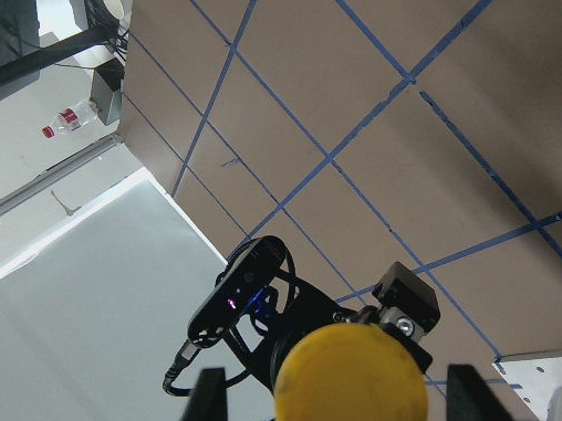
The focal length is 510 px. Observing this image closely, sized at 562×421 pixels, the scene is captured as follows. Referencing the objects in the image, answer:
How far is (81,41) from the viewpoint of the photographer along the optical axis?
4.046 feet

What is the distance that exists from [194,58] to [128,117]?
472 mm

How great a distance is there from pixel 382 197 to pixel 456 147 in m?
0.185

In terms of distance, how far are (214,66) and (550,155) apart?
0.588 metres

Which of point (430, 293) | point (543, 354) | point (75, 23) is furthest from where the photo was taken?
point (75, 23)

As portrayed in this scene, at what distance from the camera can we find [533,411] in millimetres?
840

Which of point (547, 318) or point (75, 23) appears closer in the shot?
point (547, 318)

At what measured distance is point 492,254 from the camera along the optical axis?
70.7 cm

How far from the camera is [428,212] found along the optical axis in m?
0.748

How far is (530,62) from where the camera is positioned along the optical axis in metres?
0.506

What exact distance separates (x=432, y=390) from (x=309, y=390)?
3.366 feet

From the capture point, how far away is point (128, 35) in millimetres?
1082

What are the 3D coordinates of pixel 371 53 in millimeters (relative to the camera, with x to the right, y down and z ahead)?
(114, -199, 645)

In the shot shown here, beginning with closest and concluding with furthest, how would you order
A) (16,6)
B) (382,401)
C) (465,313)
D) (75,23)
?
(382,401) → (465,313) → (16,6) → (75,23)

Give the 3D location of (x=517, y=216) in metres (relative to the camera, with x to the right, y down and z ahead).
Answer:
(0.296, 0.007, 0.636)

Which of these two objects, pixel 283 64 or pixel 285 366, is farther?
pixel 283 64

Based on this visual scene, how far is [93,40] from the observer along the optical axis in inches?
48.85

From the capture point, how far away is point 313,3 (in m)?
0.664

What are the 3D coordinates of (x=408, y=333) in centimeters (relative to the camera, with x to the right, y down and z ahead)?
(5.9, 5.7, 23.8)

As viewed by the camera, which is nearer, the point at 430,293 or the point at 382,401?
the point at 382,401

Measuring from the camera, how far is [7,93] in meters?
1.325

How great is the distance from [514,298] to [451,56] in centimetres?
36.8

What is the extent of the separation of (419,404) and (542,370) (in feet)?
2.422
